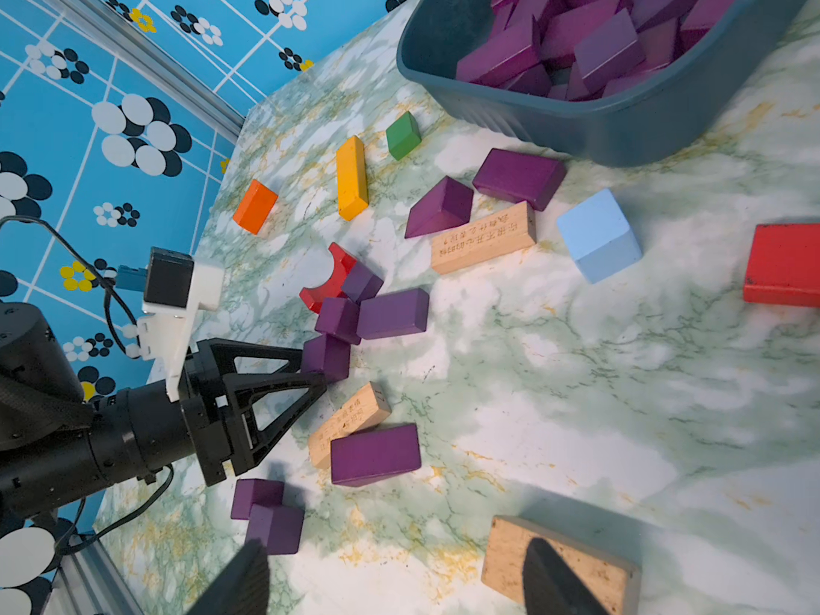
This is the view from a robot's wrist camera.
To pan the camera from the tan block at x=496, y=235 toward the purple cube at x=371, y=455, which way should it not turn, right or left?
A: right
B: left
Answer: A: right
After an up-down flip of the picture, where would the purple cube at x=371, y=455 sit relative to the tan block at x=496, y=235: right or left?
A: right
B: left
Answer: B: left
